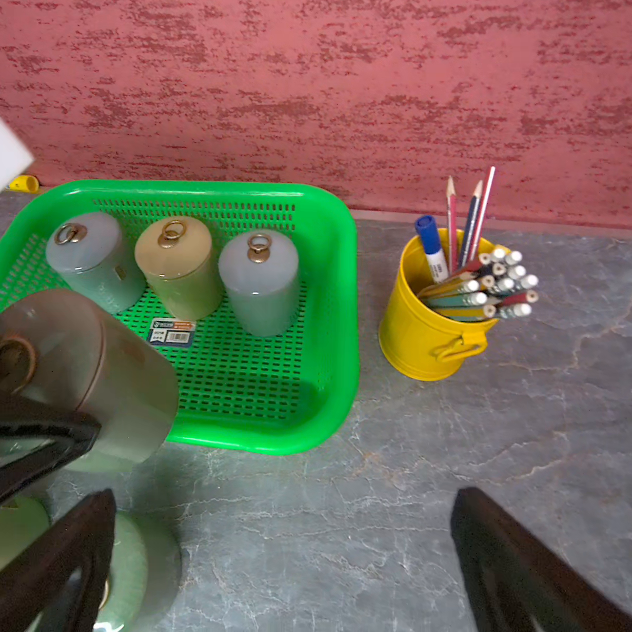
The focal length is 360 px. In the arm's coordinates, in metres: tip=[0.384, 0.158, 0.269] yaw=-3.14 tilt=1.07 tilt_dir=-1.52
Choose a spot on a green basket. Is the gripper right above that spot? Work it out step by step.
Green basket: pixel (264, 391)
Spot straight below the gripper: (304, 553)
Error right in the image ≈ -0.037 m
Error up in the image ≈ 0.134 m
Image right, in the arm's axes = (cos(yaw), sin(yaw)) = (cos(-3.14), sin(-3.14)) = (-1.000, -0.002)
Image up, in the arm's axes = (-sin(yaw), cos(yaw)) = (0.002, -1.000)
Move = error right × image right + error up × image up = -0.037 × (-1.000, -0.002) + 0.134 × (0.002, -1.000) = (0.037, -0.134) m
New position = tip + move = (0.384, 0.158) + (0.037, -0.134) = (0.421, 0.024) m
Length of the move = √(0.037² + (-0.134)²) = 0.139 m
Lined up (within 0.02 m)? 0.139 ≥ 0.02, so no
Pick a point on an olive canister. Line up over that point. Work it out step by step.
Olive canister: pixel (173, 244)
Spot straight below the gripper: (304, 553)
Error right in the image ≈ -0.121 m
Error up in the image ≈ 0.241 m
Image right, in the arm's axes = (cos(yaw), sin(yaw)) = (cos(-3.14), sin(-3.14)) = (-1.000, -0.002)
Image up, in the arm's axes = (-sin(yaw), cos(yaw)) = (0.002, -1.000)
Move = error right × image right + error up × image up = -0.121 × (-1.000, -0.002) + 0.241 × (0.002, -1.000) = (0.121, -0.241) m
New position = tip + move = (0.384, 0.158) + (0.121, -0.241) = (0.505, -0.083) m
Length of the move = √(0.121² + (-0.241)²) = 0.270 m
Lined up before moving (within 0.02 m)? 0.270 ≥ 0.02, so no
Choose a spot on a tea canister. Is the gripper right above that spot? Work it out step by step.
Tea canister: pixel (257, 266)
Spot straight below the gripper: (304, 553)
Error right in the image ≈ -0.035 m
Error up in the image ≈ 0.213 m
Image right, in the arm's axes = (cos(yaw), sin(yaw)) = (cos(-3.14), sin(-3.14)) = (-1.000, -0.002)
Image up, in the arm's axes = (-sin(yaw), cos(yaw)) = (0.002, -1.000)
Move = error right × image right + error up × image up = -0.035 × (-1.000, -0.002) + 0.213 × (0.002, -1.000) = (0.035, -0.213) m
New position = tip + move = (0.384, 0.158) + (0.035, -0.213) = (0.419, -0.055) m
Length of the move = √(0.035² + (-0.213)²) = 0.216 m
Lined up (within 0.02 m)? 0.216 ≥ 0.02, so no
